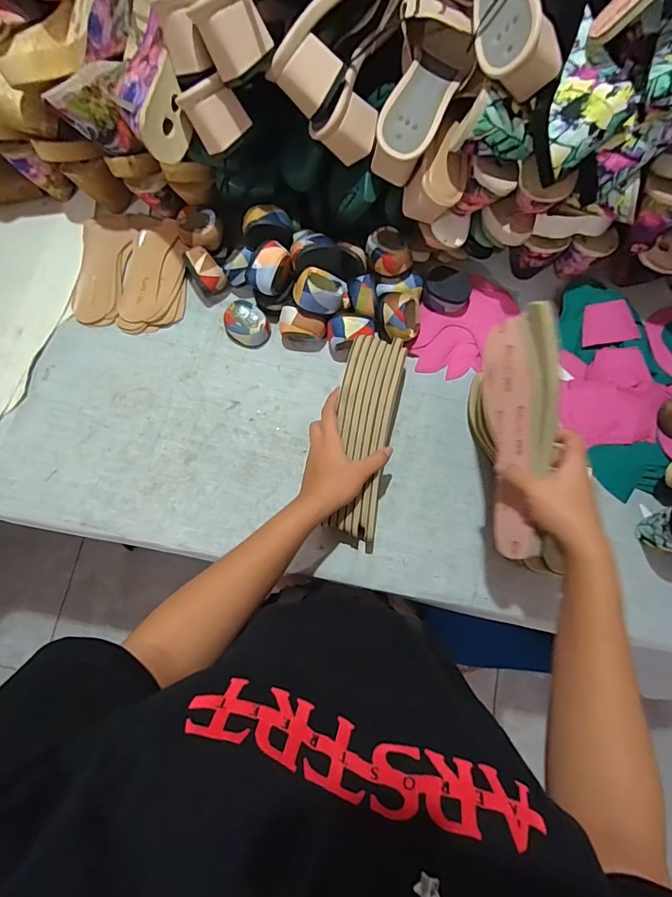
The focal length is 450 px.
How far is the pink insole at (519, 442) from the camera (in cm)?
43.1
